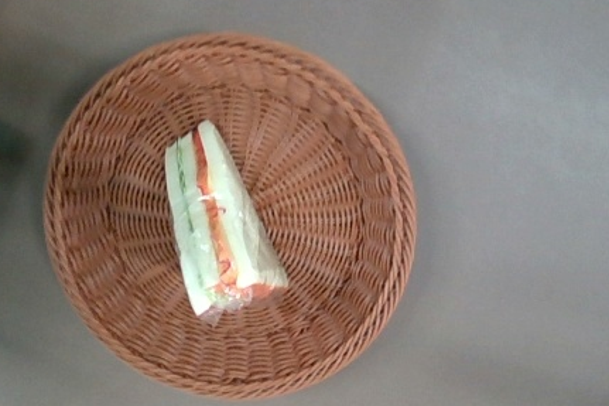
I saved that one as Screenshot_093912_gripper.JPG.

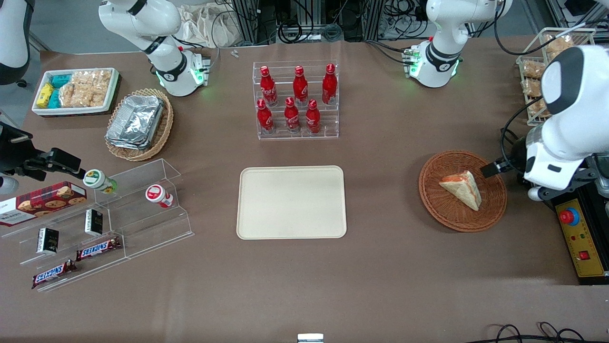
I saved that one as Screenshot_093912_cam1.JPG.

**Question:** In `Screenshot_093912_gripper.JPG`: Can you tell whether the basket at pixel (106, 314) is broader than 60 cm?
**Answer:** nope

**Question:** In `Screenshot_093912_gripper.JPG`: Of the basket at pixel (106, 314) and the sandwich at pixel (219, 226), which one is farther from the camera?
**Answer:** basket

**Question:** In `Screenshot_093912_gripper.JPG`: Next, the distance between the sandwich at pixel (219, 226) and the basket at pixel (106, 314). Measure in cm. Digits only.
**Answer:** 15.7

